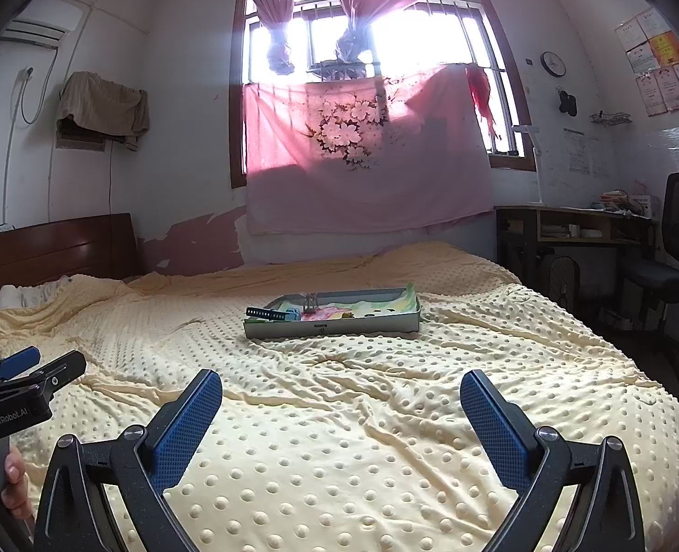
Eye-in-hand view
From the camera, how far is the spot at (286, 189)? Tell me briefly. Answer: 148.5 cm or so.
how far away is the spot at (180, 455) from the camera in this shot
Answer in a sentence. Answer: The depth is 6.6 cm.
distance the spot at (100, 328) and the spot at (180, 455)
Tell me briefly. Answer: Around 87.2 cm.
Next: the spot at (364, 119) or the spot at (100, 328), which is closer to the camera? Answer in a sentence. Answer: That's the spot at (100, 328).
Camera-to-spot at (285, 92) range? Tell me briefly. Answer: Roughly 140.6 cm from the viewpoint.
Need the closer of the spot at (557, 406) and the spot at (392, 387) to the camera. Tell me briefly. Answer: Should be the spot at (557, 406).
